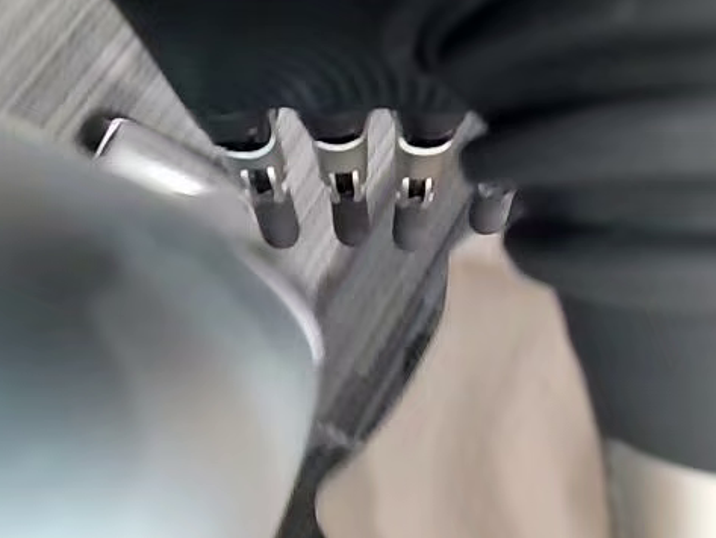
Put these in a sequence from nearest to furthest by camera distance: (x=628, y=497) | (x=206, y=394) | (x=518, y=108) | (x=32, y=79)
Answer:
(x=518, y=108) < (x=628, y=497) < (x=206, y=394) < (x=32, y=79)

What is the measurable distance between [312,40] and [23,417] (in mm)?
92

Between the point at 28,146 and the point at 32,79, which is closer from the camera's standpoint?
the point at 28,146

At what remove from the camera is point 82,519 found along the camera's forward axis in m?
0.094

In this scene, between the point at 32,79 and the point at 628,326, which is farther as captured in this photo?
the point at 32,79

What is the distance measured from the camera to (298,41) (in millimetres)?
72

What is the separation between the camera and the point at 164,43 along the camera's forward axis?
7.6 cm

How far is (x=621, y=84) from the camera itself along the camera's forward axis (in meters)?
0.052

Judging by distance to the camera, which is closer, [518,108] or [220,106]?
[518,108]

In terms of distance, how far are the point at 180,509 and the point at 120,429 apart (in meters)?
0.024

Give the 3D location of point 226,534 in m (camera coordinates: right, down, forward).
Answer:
(-0.034, 0.068, 0.119)

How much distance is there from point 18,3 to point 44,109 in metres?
0.107

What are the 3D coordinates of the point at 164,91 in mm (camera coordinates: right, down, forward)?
(-219, -200, 520)

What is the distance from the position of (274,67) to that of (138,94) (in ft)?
1.683

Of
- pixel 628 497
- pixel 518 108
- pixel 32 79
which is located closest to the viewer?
pixel 518 108

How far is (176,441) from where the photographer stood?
0.113 metres

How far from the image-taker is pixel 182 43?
76 millimetres

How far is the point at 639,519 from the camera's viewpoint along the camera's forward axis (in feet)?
0.300

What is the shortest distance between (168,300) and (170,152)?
0.456 metres

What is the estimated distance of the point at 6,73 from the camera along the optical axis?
469 mm

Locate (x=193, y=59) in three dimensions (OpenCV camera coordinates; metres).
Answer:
(-0.029, -0.036, 0.080)

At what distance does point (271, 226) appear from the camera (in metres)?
0.157
